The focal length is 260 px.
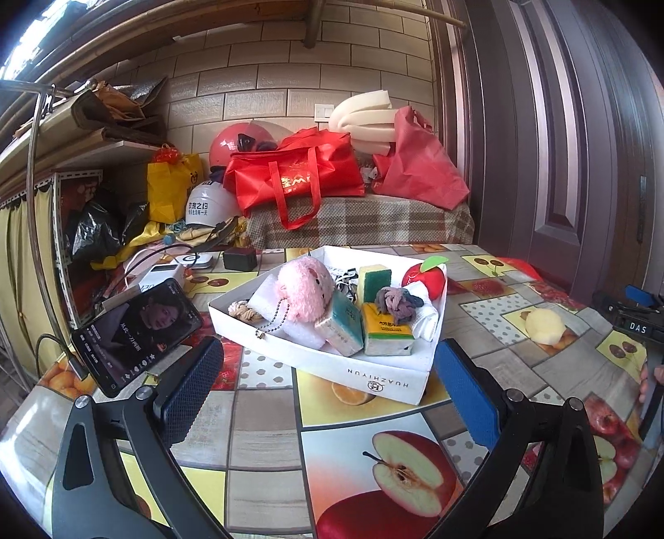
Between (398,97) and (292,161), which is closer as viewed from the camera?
(292,161)

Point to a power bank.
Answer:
(160,276)

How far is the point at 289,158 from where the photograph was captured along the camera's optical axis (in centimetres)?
69.7

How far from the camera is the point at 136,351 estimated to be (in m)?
0.20

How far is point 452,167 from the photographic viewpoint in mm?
707

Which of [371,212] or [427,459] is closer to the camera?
[427,459]

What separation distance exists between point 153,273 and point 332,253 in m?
0.35

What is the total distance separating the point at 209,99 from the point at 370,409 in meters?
1.22

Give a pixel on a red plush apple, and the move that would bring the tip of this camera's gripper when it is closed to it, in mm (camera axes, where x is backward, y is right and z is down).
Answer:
[428,280], offset (-221, 144, -21)

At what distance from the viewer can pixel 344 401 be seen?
0.20 m

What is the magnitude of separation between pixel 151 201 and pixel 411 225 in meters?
0.89

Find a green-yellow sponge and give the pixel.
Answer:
(374, 282)

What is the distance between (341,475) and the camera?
0.14 m

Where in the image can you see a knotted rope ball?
(394,303)

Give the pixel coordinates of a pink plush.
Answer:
(305,292)

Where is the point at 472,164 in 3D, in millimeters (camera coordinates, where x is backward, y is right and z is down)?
(-780, 529, -396)

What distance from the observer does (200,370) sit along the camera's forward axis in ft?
0.28

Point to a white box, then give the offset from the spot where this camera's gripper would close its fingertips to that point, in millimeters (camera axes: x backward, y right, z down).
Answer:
(386, 379), offset (-64, 48, 55)

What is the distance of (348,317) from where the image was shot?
26.8cm

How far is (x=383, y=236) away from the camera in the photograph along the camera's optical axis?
777 millimetres

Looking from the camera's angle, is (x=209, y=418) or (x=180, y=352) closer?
(x=209, y=418)

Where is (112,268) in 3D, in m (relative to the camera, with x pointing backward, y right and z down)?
(-0.748, -0.859, -0.010)

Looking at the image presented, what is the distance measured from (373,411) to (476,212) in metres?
0.84
